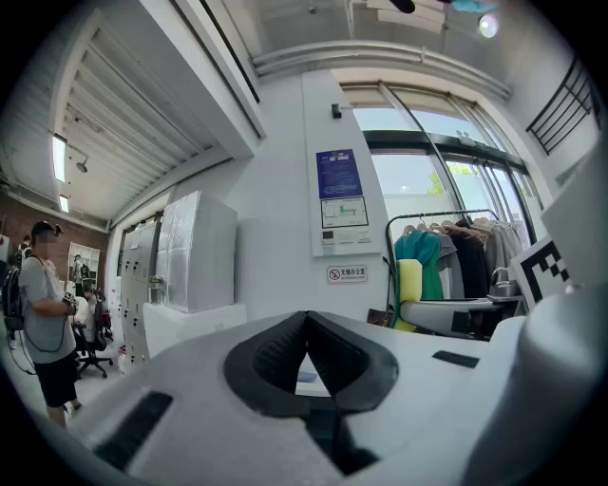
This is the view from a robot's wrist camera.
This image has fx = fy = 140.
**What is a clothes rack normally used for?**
It is used for hanging clothes, usually on hangers.

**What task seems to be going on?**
No clear task is visible; the gripper is empty, with its dark jaws in front of a room.

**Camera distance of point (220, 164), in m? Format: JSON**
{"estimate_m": 1.408}

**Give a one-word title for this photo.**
Workspace

